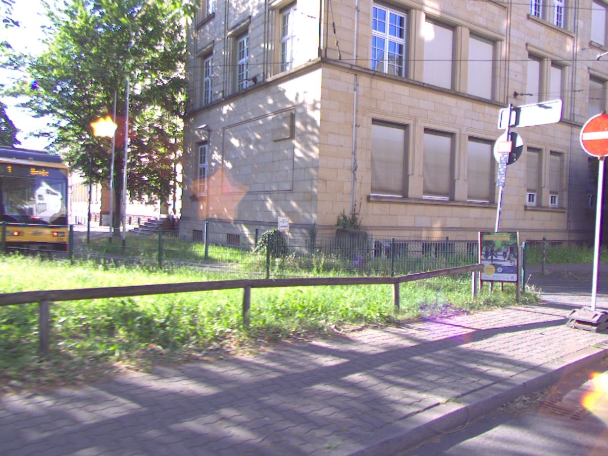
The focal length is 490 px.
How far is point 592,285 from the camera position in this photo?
1262 cm

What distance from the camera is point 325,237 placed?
1536 cm

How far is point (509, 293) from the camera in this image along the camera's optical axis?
30.5 feet

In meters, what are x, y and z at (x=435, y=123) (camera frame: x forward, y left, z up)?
(18.20, -4.85, 3.70)

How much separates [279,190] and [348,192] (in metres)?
2.63

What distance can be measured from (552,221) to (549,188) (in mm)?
1451

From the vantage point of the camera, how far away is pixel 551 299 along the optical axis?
9.67 meters

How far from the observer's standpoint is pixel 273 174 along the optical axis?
17556mm

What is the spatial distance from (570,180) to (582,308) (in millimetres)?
17527

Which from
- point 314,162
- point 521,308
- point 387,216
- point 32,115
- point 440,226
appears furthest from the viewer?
point 32,115

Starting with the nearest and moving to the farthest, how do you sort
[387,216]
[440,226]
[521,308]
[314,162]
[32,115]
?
1. [521,308]
2. [314,162]
3. [387,216]
4. [440,226]
5. [32,115]

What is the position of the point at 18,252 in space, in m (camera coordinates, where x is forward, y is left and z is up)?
(14.17, 8.40, -0.69)

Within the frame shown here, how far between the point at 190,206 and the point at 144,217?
14.8 metres

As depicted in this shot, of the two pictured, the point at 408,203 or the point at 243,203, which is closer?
the point at 408,203

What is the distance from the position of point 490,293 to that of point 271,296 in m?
4.26

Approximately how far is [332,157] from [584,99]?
51.8ft

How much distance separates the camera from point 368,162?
645 inches

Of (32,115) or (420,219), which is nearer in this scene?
(420,219)

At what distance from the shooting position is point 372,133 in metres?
16.5

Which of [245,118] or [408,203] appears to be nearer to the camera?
[408,203]

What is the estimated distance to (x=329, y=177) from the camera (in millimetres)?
15421

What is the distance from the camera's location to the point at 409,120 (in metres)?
17.4

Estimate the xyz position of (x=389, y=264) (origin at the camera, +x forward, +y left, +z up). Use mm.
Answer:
(13762, -2372, -982)
